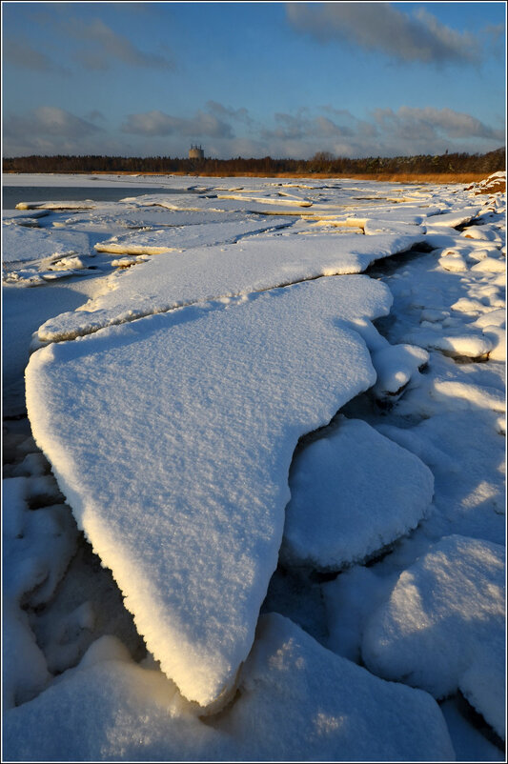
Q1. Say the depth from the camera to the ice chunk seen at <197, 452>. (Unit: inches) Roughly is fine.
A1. Measured from the camera, the ice chunk seen at <197, 452> is 47 inches away.

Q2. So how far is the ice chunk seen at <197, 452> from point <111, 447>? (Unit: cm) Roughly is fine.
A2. distance from the ice chunk seen at <197, 452> to point <111, 447> is roughly 23 centimeters

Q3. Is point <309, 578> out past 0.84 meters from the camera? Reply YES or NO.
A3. YES

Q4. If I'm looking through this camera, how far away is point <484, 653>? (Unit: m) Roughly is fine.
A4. Along the camera's viewing axis, point <484, 653> is 1.10 meters out.

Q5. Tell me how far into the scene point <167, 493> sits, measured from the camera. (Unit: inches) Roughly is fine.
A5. Seen from the camera, point <167, 493> lies at a depth of 46 inches.

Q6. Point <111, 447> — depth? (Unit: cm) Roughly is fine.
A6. From the viewpoint of this photo, point <111, 447> is 121 centimeters away.

